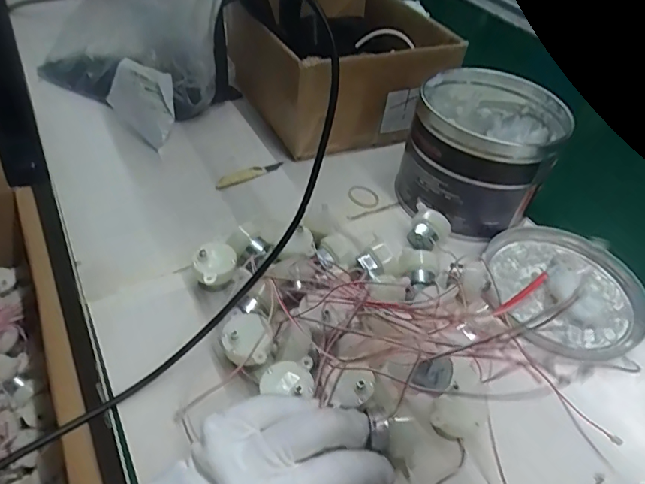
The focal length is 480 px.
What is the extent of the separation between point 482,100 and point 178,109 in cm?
30.9

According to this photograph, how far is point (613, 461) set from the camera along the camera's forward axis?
292mm

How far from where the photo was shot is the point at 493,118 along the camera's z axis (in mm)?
474

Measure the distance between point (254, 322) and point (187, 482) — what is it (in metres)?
0.109

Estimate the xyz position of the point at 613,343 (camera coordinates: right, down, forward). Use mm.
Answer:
(219, 77, 360)

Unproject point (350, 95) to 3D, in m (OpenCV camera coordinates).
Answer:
(0.026, -0.137, 0.447)

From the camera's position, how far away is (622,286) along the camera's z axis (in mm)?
401

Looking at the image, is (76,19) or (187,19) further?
(76,19)

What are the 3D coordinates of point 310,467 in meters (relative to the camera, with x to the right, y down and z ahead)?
(-0.006, 0.112, 0.237)

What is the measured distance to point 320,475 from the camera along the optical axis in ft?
0.771

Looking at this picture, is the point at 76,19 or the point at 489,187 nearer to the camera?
the point at 489,187

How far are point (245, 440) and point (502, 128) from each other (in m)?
0.379

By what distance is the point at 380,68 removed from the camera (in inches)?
17.55

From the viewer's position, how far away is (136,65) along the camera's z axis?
19.07 inches

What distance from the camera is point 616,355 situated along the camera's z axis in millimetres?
353

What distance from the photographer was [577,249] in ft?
1.399

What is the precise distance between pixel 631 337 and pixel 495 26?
117.5 cm

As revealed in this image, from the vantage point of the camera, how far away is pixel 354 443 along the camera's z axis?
259mm

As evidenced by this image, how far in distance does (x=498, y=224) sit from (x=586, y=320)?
0.102 m

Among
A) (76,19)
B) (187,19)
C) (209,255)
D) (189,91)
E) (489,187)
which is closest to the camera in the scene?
(209,255)

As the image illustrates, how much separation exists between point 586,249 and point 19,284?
2.009ft

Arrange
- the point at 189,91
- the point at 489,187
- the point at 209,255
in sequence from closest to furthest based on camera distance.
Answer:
the point at 209,255, the point at 489,187, the point at 189,91

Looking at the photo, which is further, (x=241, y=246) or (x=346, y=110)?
(x=346, y=110)
